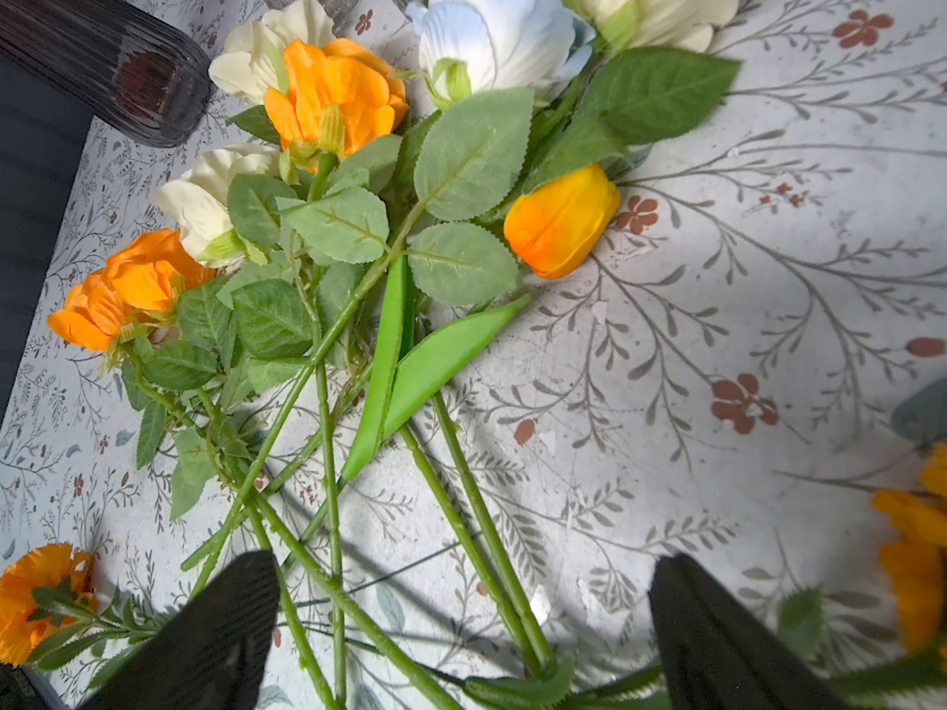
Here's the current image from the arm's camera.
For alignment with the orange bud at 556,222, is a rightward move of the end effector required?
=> Yes.
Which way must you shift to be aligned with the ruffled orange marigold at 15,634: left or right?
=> Left.
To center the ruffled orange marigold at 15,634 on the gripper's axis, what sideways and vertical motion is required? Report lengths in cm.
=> Left: 29.6 centimetres and down: 23.0 centimetres.
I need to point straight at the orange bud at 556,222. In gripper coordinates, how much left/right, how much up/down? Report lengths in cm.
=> Right: 3.1 centimetres and up: 3.5 centimetres.
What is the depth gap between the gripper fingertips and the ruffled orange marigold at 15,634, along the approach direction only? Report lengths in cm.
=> 12.2 centimetres.
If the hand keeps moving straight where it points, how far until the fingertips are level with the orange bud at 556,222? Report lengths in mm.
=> 108 millimetres.
